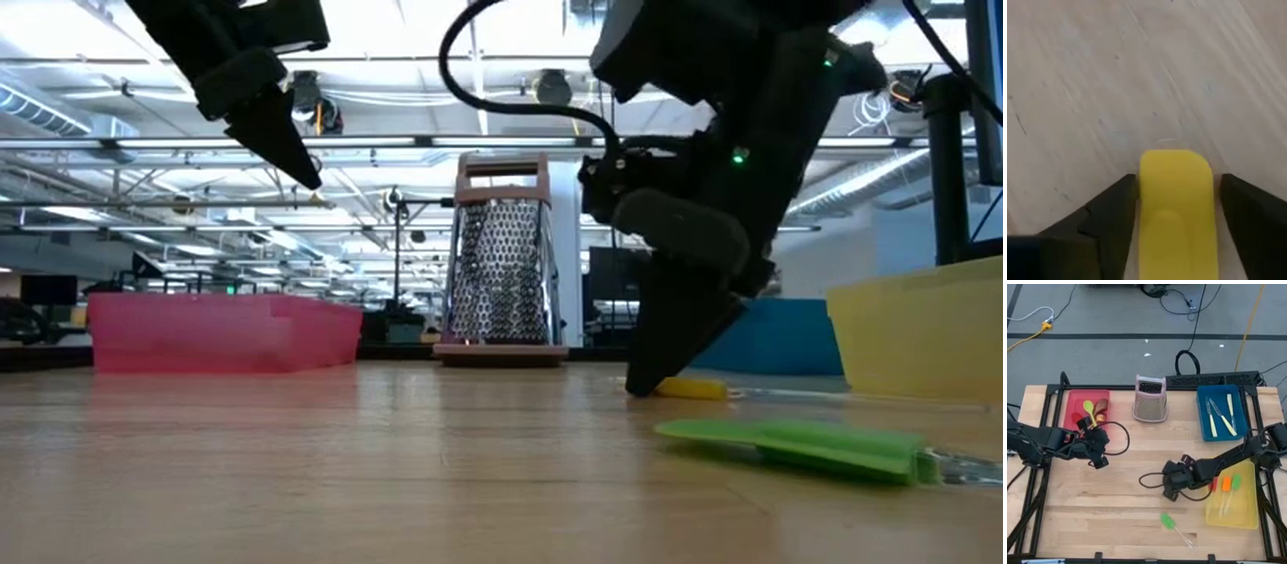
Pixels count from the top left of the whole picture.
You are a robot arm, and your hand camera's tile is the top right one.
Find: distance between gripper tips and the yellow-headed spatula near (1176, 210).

1.5 centimeters

